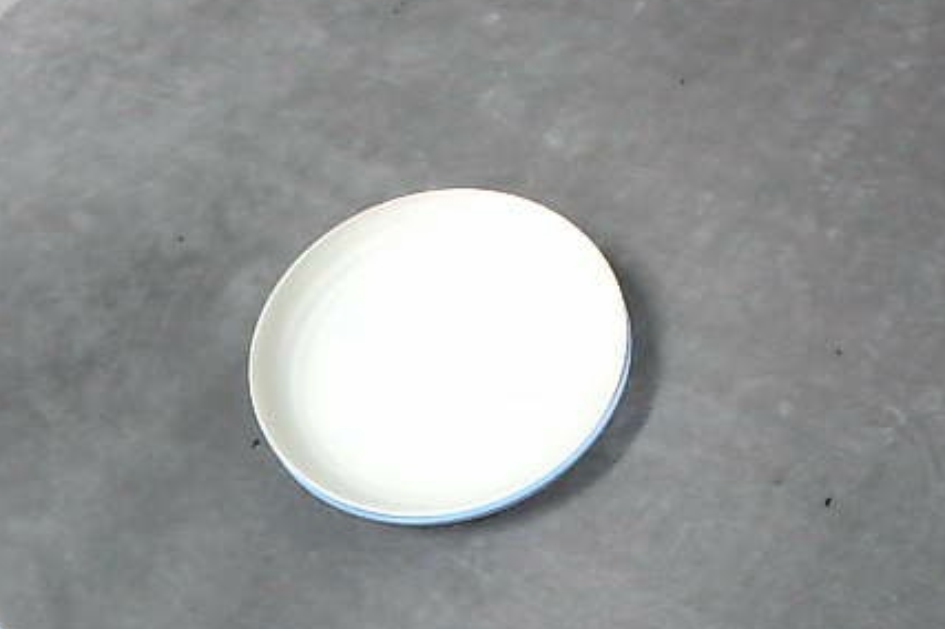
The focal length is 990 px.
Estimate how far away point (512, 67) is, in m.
0.671
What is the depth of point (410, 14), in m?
0.721
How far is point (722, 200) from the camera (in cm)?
57.5
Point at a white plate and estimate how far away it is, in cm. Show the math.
Position in the image: (439, 351)
Opposite edges: (257, 418), (620, 296)
Span in pixels = √((620 - 257)² + (418 - 296)²) = 383 px
Actual span ≈ 20.2 cm
Distance = focal length · actual span / span in pixels = 990 · 20.2 / 383 = 52.2 cm
